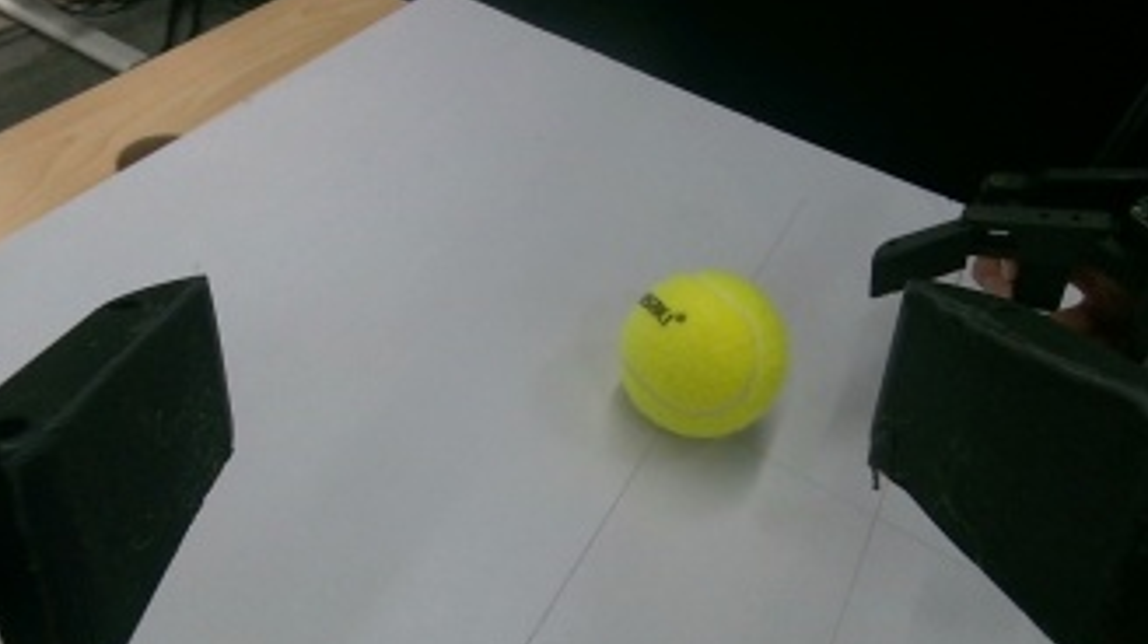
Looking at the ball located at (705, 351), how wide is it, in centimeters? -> ~6.4 centimeters
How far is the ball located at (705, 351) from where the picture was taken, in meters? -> ~0.281 meters
